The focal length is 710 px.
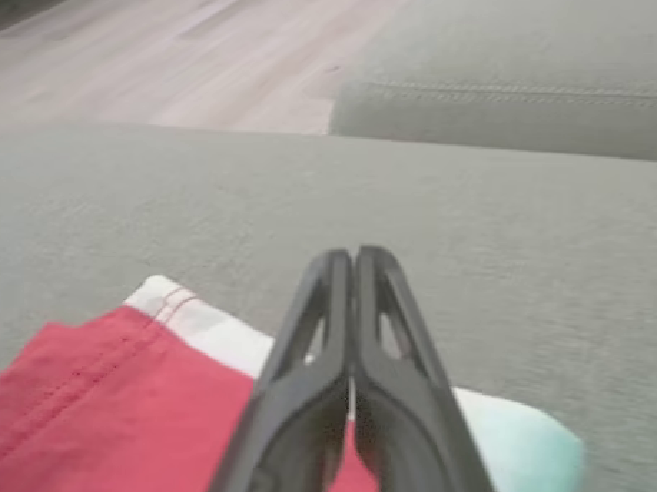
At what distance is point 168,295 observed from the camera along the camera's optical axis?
22.2 cm

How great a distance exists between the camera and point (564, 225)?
29.7cm

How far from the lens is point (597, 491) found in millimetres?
188

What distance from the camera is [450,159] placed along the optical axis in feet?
1.225

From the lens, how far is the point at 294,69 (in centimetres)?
155.8

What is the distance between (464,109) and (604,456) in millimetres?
378

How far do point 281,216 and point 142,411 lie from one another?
161mm

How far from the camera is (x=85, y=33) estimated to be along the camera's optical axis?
210.4 cm

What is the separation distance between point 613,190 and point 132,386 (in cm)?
22.7

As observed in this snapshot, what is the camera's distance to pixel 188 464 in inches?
7.06

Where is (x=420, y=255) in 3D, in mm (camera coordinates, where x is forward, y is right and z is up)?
(294, 38, -4)

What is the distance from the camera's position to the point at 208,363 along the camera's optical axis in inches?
7.91

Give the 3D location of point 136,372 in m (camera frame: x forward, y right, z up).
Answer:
(0.200, -0.053, -0.035)

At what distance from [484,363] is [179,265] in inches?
5.87

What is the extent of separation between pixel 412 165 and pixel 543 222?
3.61 inches

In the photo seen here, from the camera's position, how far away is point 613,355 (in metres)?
0.226

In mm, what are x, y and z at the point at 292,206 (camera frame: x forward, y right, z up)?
(350, -17, 20)

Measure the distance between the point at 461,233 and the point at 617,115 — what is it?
0.247 meters
